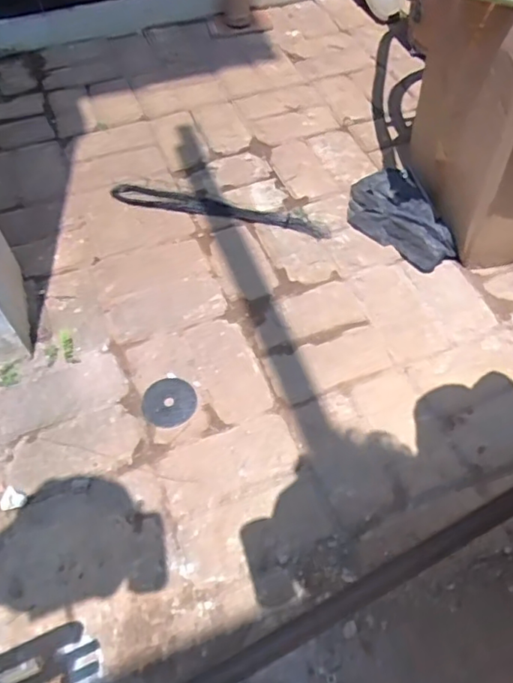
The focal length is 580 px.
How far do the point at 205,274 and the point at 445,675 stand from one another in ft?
2.473

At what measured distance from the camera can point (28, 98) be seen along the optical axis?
1.550m

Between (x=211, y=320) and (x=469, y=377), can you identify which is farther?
(x=211, y=320)

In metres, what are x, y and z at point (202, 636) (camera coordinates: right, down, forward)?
(-0.069, 0.377, 0.756)

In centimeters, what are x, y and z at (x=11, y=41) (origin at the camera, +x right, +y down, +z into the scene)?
(-70.8, -87.3, 166.0)

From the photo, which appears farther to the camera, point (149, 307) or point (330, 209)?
point (330, 209)

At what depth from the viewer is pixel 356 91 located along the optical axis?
149.5 cm

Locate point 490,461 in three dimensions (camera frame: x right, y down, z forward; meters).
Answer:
(0.357, 0.181, 0.871)

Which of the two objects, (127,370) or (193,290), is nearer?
(127,370)

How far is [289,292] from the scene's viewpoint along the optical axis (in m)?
1.091

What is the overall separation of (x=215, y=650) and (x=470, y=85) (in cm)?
89.6

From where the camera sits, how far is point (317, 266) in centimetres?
113.1

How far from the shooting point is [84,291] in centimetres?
111.4

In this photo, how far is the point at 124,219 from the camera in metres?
1.220

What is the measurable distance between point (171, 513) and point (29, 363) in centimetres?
38.0

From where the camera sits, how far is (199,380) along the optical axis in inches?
38.55

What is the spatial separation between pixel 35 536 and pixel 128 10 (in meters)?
1.500

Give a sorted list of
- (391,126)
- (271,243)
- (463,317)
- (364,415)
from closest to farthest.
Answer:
(364,415)
(463,317)
(271,243)
(391,126)

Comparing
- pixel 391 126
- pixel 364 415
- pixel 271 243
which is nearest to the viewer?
pixel 364 415

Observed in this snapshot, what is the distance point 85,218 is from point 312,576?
0.856 m

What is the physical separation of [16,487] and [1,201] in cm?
68.6

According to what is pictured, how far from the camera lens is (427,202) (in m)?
1.151

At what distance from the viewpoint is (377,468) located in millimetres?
875
